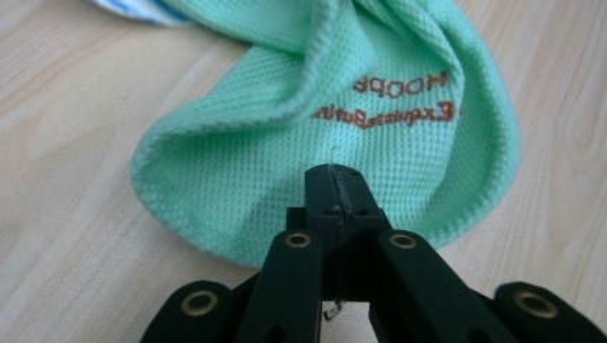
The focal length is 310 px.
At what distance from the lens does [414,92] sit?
0.358 ft

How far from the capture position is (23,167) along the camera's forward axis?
0.101 meters

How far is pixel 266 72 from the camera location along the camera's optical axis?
11.4 centimetres

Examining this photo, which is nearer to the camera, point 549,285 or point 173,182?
point 173,182

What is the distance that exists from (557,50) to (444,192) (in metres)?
0.120

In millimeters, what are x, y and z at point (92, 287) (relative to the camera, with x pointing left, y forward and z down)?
(65, 95, 36)

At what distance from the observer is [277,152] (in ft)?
0.319

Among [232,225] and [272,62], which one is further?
[272,62]

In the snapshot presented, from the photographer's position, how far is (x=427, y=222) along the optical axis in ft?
0.328

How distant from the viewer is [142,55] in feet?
0.392

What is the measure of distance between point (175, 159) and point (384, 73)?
0.077 meters

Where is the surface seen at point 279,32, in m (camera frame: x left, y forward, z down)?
(0.010, 0.125, -0.056)

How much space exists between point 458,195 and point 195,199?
84mm

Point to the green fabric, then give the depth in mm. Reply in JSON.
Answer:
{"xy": [236, 177], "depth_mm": 94}

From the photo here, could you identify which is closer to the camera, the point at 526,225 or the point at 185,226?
the point at 185,226

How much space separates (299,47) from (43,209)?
102 mm

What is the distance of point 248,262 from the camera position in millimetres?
87

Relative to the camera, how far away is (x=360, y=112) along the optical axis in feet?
0.347
